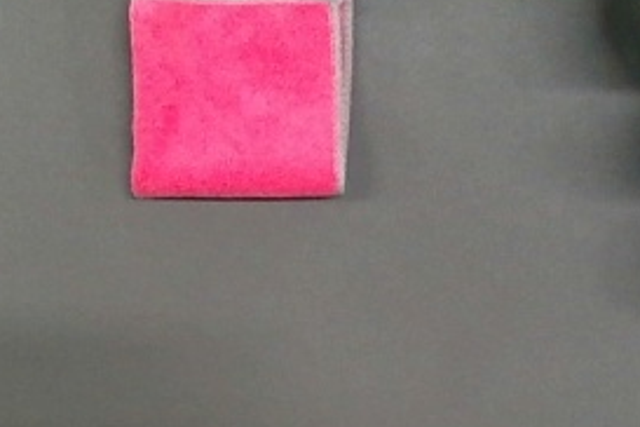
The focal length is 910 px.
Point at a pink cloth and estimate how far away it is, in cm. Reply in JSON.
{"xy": [240, 90], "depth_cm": 49.9}
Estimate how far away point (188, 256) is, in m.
0.539
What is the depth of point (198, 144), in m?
0.506
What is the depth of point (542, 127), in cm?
52.2
